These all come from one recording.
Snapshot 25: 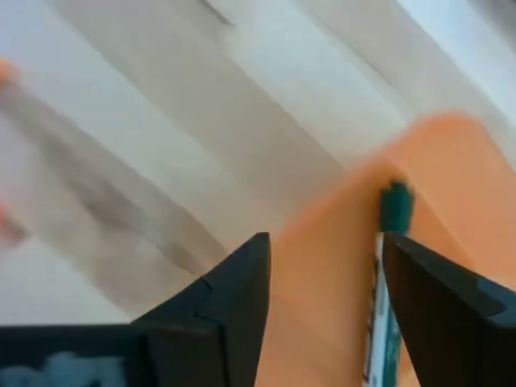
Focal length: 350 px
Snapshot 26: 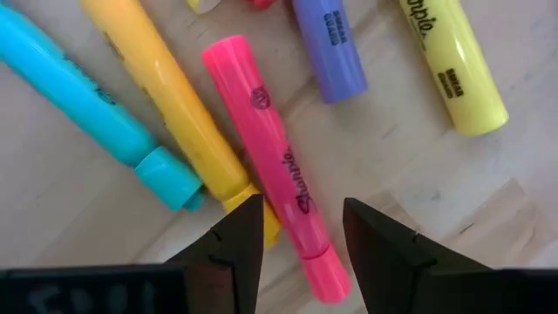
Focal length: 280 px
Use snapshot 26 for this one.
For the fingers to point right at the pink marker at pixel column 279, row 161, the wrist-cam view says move up.
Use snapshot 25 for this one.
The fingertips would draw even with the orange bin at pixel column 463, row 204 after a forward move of 9 centimeters.
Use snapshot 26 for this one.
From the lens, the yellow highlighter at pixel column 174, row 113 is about 10 centimeters away.
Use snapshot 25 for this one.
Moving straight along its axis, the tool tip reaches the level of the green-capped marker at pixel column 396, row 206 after 7 centimeters.
